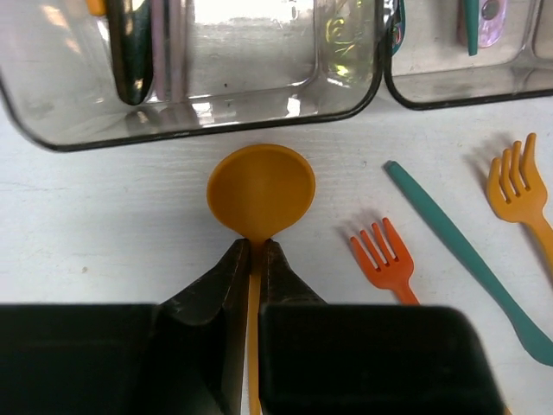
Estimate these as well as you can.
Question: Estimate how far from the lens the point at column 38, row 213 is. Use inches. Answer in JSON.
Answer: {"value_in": 5.6}

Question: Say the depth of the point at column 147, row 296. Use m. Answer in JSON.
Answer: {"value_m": 0.162}

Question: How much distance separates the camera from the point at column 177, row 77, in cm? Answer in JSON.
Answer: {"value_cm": 11.6}

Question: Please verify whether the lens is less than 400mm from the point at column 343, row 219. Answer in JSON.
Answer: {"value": true}

